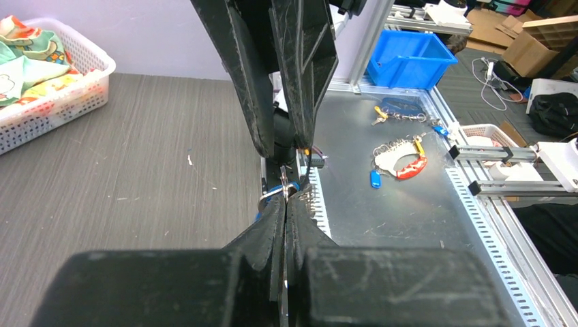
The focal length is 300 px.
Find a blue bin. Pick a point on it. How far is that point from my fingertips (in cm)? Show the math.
Where the fingertips would meet: at (284, 200), depth ≈ 14.9 cm
Blue bin: at (412, 58), depth ≈ 83.2 cm
Ahead = object depth − fingertip depth = 83.2 − 14.9 = 68.3 cm
Right of the fingertips ≈ 35.4 cm
Down from the fingertips ≈ -32.2 cm
Straight-line distance = √(ahead² + right² + down²) = √(68.3² + 35.4² + (-32.2)²) = 83.4 cm
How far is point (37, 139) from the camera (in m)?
0.597
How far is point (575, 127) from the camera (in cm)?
230.2
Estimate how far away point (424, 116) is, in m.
0.859
